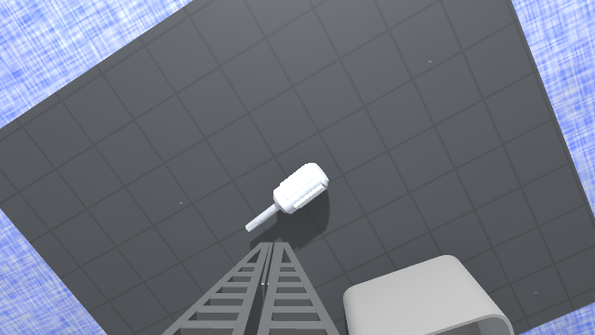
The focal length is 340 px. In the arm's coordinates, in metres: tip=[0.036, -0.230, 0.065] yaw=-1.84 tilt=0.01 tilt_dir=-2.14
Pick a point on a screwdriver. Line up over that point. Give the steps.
Screwdriver: pixel (295, 193)
Where the gripper would land: (282, 195)
Offset right in the image ≈ 0.010 m
Offset up in the image ≈ 0.003 m
Image right, in the arm's axes = (cos(yaw), sin(yaw)) = (cos(-1.84), sin(-1.84)) = (-0.266, -0.964)
Image up, in the arm's axes = (-sin(yaw), cos(yaw)) = (0.964, -0.266)
Move = offset right × image right + offset up × image up = 0.010 × (-0.266, -0.964) + 0.003 × (0.964, -0.266) = (0.000, -0.010) m
Target = tip + move = (0.036, -0.230) + (0.000, -0.010) = (0.036, -0.240) m
Length of the move = √(0.000² + (-0.010)²) = 0.010 m
Lined up to begin with (within 0.02 m)? 0.010 < 0.02, so yes
